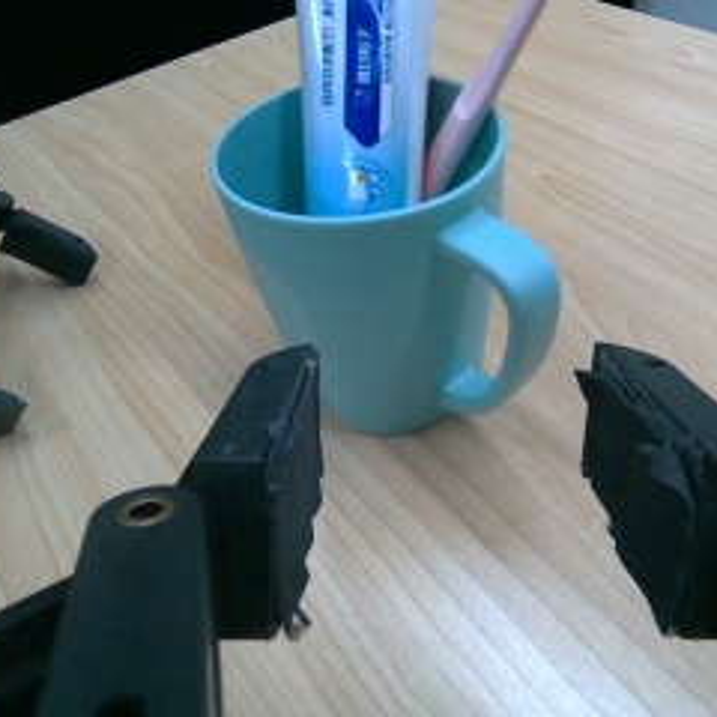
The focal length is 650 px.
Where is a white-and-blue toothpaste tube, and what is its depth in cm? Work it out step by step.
Position in the image: (362, 37)
Opposite edges: (303, 107), (425, 107)
Apparent size = 425 - 303 = 122 px
Physical size ~ 3.6 cm
Depth = focal length * physical size / apparent size = 650 * 3.6 / 122 = 19.2 cm
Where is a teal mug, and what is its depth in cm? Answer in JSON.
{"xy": [374, 282], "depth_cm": 17.6}
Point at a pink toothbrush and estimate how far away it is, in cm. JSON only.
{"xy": [476, 97], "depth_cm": 18.9}
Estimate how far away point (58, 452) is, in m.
0.251
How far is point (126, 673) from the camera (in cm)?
4.7
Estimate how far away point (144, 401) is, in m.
0.264
